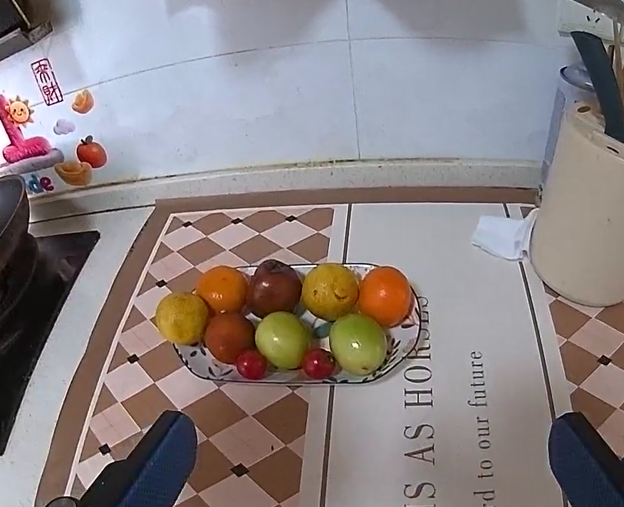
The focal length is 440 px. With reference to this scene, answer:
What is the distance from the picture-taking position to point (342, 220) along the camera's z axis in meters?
0.616

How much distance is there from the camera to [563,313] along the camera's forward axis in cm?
44.7

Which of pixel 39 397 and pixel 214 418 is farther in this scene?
pixel 39 397

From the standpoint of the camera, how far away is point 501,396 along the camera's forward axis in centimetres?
39.4

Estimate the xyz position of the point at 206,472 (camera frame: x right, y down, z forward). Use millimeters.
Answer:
(-111, 212, 388)

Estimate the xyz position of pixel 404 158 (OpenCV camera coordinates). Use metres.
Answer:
(0.134, -0.141, 0.626)

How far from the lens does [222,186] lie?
0.686 meters

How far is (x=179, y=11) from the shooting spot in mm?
494

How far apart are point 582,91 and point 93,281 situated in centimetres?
71.1

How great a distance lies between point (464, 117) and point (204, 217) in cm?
41.3

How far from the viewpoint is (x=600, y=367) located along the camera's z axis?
0.390 meters

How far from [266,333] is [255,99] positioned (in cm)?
33.4

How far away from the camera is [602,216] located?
1.214 feet

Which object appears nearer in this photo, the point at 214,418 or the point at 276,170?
the point at 214,418

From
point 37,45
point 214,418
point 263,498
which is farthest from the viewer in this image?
point 37,45

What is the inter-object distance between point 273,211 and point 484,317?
342mm

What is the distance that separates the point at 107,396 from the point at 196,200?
13.90 inches

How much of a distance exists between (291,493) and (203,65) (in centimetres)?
52.8

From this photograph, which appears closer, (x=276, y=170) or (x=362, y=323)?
(x=362, y=323)

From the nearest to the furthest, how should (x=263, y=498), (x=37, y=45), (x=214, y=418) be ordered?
(x=263, y=498)
(x=214, y=418)
(x=37, y=45)

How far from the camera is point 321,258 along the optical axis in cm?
57.1

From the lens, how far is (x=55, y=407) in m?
0.465

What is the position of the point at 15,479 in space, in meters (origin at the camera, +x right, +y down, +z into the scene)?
(-0.380, 0.261, 0.397)
